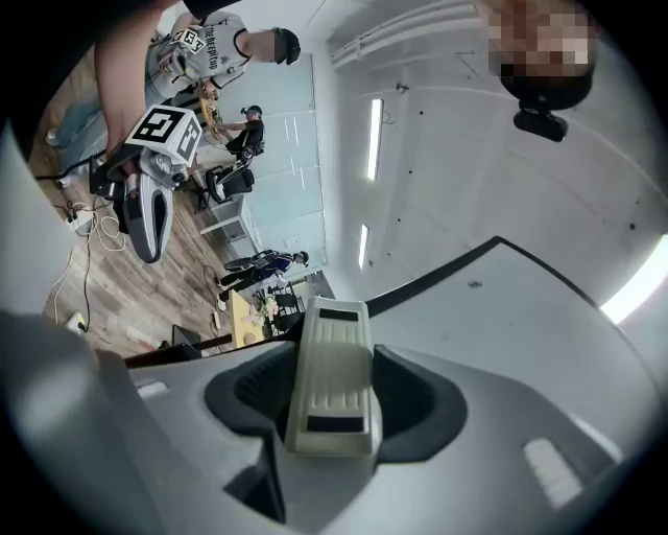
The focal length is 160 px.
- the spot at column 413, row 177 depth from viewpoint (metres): 2.70
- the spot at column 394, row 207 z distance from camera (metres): 3.50
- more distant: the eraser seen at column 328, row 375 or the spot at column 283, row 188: spot at column 283, row 188
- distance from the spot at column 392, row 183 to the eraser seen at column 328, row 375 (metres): 3.86
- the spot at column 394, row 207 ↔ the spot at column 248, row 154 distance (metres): 3.13
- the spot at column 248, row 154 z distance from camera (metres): 1.75
